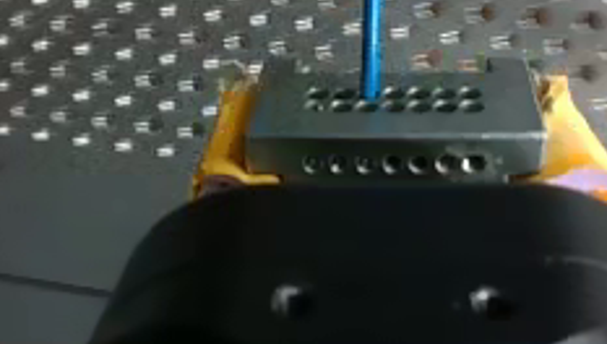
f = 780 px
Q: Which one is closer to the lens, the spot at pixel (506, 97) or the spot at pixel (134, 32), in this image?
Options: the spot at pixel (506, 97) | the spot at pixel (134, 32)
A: the spot at pixel (506, 97)
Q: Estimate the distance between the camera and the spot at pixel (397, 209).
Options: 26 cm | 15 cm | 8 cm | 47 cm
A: 8 cm
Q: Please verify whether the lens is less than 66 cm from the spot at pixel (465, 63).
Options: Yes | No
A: Yes
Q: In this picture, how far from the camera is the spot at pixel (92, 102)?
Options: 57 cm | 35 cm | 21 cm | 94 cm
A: 35 cm
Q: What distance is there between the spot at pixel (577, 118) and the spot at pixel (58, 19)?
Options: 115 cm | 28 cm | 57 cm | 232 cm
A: 28 cm
